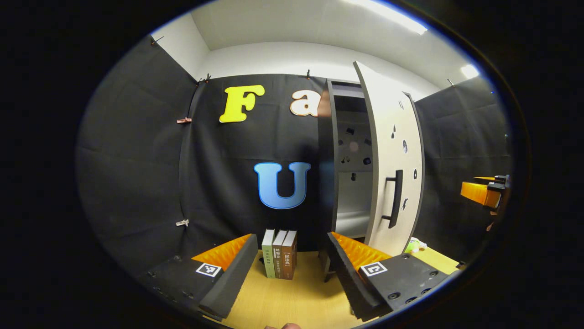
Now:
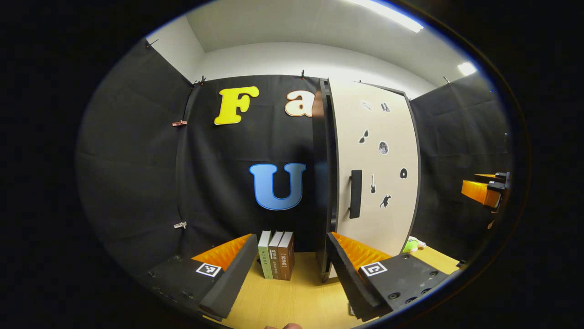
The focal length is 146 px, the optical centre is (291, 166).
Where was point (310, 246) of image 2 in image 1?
[314, 246]
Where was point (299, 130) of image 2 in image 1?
[304, 129]
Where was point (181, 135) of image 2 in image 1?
[185, 133]
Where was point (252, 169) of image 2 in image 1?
[256, 167]
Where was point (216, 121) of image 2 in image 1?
[221, 119]
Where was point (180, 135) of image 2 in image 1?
[185, 133]
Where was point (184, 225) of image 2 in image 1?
[186, 222]
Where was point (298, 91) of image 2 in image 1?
[304, 90]
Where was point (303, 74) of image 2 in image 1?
[308, 73]
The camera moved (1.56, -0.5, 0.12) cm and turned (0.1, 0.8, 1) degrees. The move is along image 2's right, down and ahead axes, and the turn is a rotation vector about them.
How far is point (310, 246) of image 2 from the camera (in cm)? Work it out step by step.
In image 1: (314, 246)
Lens distortion: too large to triangulate
Depth by eye ≈ 80.5 cm
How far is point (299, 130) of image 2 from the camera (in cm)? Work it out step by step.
In image 1: (304, 129)
Lens distortion: too large to triangulate
Depth by eye ≈ 86.2 cm
